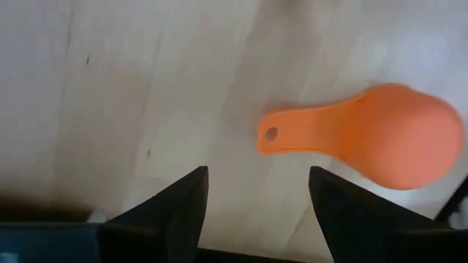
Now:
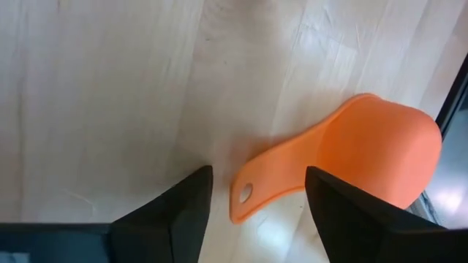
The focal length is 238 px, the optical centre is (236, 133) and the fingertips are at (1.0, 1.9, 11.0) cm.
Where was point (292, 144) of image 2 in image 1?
[315, 111]
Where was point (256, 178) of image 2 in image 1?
[281, 127]
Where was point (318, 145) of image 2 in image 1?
[340, 117]
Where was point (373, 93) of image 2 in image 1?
[406, 85]
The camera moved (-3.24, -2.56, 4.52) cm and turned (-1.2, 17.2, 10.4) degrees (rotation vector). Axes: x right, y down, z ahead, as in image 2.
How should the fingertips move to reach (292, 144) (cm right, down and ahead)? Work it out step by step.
Match in image 1: (315, 111)
Lens distortion: small
Without the rotation = (315, 111) rotated by (1.2, -17.2, -10.4) degrees = (236, 100)
Disparity in x = 236 - 292 = -56 px
Pixels from centre = 236 - 236 = 0 px
Depth = (focal length * move right - pixels from centre * move ahead) / disparity = (238 * (-3.24) - 0 * 4.52) / (-56) = (-771.12 - 0) / (-56) = -771.12 / (-56) = 13.8 cm
Right of the camera = (x - centre x) * depth / focal length = (292 - 236) * 13.8 / 238 = 3.2 cm
Down from the camera = (y - centre y) * depth / focal length = (144 - 133) * 13.8 / 238 = 0.6 cm
From the fingertips = (right, down, depth) - fingertips = (3.2, 0.6, 13.8) - (1.0, 1.9, 11.0) = (2.2, -1.3, 2.8) cm
Is that point where the fingertips would close? no
